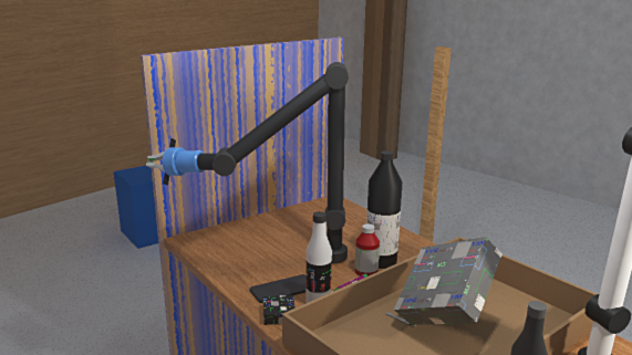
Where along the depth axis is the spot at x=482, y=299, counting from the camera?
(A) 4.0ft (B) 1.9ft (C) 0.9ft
(A) 4.0ft
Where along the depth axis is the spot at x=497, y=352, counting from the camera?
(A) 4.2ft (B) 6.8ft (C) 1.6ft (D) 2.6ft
(A) 4.2ft
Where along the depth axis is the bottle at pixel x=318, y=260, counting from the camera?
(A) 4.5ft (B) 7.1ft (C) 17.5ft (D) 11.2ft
(A) 4.5ft
